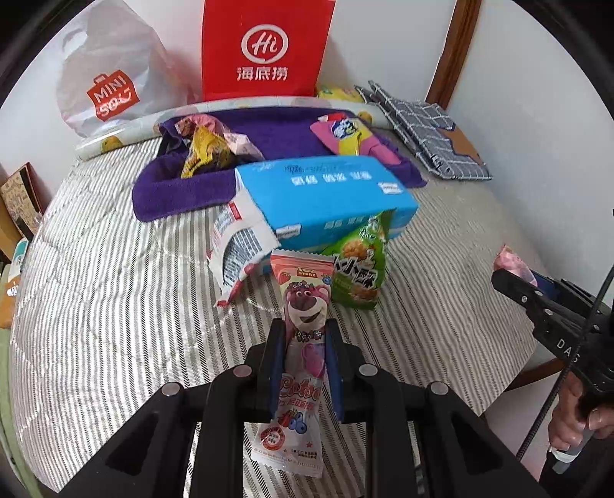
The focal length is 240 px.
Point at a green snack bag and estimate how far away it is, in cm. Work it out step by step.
Position in the image: (359, 254)
Edge pixels: (322, 253), (385, 261)
Size in pixels = √((385 - 322)² + (261 - 253)²) = 64 px
Actual size ≈ 5.1 cm
Depth = focal length · actual size / size in pixels = 240 · 5.1 / 64 = 19.1 cm
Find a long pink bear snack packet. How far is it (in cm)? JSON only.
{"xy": [288, 443], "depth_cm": 8.7}
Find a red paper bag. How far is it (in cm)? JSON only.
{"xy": [273, 64], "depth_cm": 31.6}
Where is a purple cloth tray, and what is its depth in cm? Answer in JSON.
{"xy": [280, 132], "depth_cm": 34.3}
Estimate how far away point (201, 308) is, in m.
0.17
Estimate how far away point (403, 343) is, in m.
0.18
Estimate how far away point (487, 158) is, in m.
0.47
